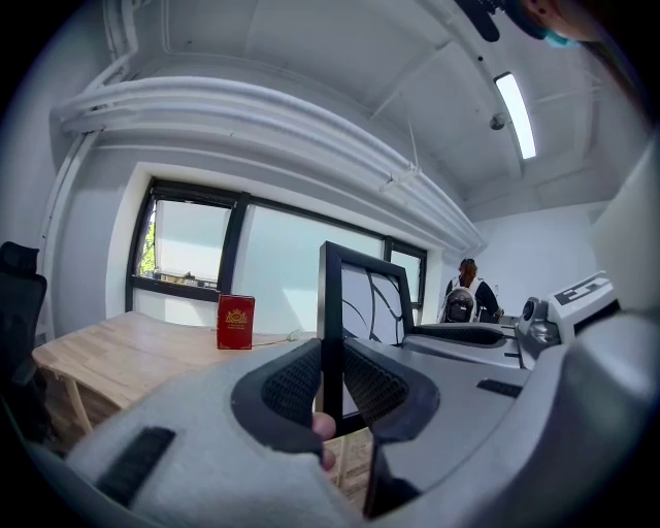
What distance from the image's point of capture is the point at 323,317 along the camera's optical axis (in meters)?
0.111

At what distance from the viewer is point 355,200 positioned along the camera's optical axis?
136.3cm

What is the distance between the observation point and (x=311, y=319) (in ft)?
4.917

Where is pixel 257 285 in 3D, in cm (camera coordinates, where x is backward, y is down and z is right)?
(-129.6, 20.1, -63.6)

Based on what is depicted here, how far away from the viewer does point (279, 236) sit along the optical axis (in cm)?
140.4

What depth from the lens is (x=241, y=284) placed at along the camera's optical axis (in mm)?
1237

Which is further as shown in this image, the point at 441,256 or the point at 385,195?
the point at 441,256

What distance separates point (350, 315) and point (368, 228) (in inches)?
67.99

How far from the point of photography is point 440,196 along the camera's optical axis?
1183 mm

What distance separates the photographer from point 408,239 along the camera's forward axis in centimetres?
187.6

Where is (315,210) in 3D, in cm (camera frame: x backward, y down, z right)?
(-146.9, -50.6, -13.8)

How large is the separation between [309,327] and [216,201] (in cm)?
144.9

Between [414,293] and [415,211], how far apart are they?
1233 millimetres

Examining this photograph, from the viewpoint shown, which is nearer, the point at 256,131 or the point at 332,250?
the point at 332,250

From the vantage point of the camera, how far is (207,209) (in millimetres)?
1160

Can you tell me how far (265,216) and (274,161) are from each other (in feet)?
1.626

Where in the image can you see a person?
(467, 292)
